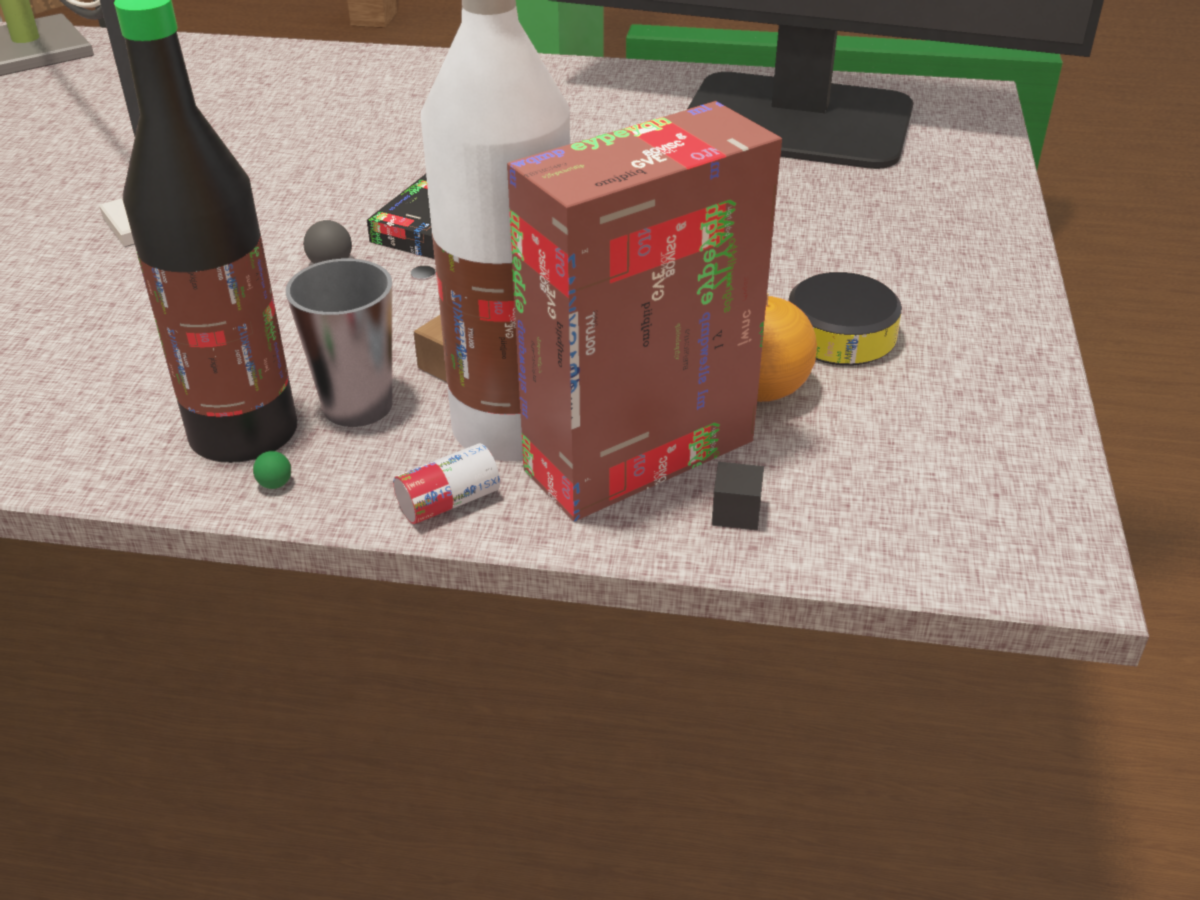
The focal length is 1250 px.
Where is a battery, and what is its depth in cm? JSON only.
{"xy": [446, 483], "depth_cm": 79.2}
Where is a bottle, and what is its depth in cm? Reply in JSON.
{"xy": [470, 212], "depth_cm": 73.5}
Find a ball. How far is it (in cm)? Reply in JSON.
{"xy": [272, 470], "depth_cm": 81.4}
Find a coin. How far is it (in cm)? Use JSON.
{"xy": [423, 272], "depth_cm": 104.0}
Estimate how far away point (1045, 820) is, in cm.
150.3
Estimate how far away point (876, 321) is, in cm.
92.1
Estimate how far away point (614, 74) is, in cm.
136.3
